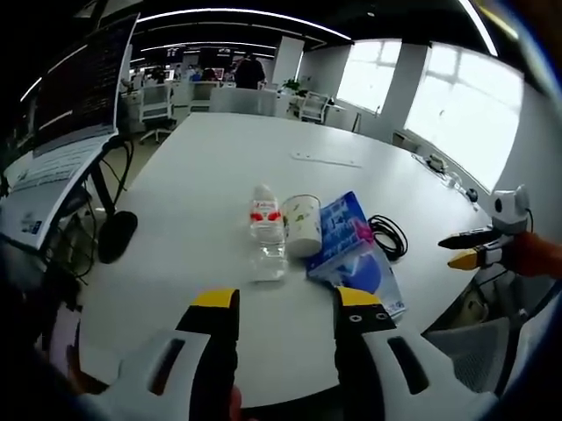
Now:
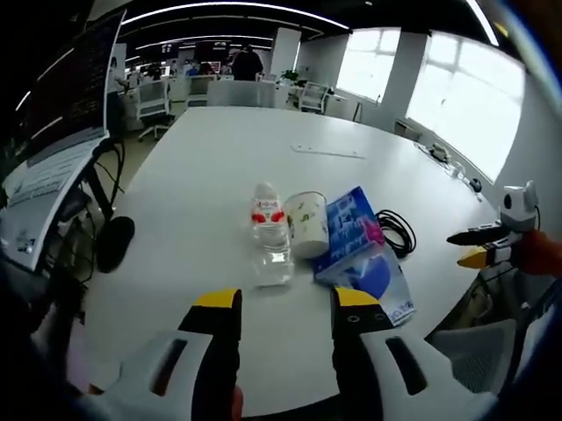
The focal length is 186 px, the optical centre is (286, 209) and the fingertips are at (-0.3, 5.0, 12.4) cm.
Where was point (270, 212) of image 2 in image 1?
[267, 212]
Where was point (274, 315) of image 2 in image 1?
[269, 308]
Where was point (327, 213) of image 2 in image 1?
[320, 215]
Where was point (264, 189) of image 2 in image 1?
[262, 192]
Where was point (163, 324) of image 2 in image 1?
[162, 319]
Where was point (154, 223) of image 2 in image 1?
[156, 220]
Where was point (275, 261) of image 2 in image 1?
[270, 256]
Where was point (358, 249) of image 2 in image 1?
[349, 247]
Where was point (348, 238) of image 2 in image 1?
[339, 238]
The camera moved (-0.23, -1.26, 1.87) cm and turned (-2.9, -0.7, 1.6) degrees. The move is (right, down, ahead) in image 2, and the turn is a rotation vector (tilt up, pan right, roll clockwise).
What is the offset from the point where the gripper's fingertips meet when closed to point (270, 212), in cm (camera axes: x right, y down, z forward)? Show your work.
In image 1: (267, 212)
Lens distortion: small
Corrected for the turn = (267, 212) rotated by (2.9, 0.7, -1.6) degrees = (269, 203)
Parallax in y = 203 - 212 = -9 px, too small to triangulate
Estimated depth ≈ 24.8 cm
Right of the camera = (x - centre x) * depth / focal length = (270 - 286) * 24.8 / 186 = -2.1 cm
Down from the camera = (y - centre y) * depth / focal length = (212 - 209) * 24.8 / 186 = 0.4 cm
Offset = (right, down, depth) - fingertips = (-2.1, 0.4, 24.8) - (-0.3, 5.0, 12.4) = (-1.8, -4.6, 12.4) cm
Would the fingertips close on that exact spot? no
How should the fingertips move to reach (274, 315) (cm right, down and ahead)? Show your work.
In image 1: (269, 308)
Lens distortion: too large to triangulate
Estimated depth ≈ 19.5 cm
Right of the camera ≈ -1.5 cm
Down from the camera ≈ 12.7 cm
Offset = (right, down, depth) - fingertips = (-1.5, 12.7, 19.5) - (-0.3, 5.0, 12.4) = (-1.2, 7.7, 7.1) cm
Would the fingertips close on that exact spot? no
